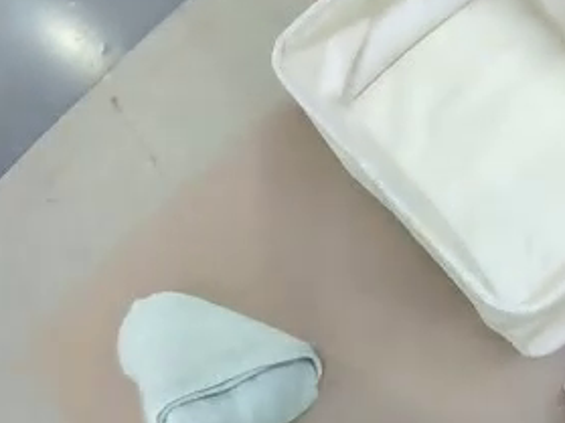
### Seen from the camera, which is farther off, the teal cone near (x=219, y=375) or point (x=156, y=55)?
point (x=156, y=55)

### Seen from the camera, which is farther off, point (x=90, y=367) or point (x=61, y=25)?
point (x=61, y=25)

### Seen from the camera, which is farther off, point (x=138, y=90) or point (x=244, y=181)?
point (x=138, y=90)

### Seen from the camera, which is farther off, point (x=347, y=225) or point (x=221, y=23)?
point (x=221, y=23)

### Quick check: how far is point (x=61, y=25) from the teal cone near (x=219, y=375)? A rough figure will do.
6 feet

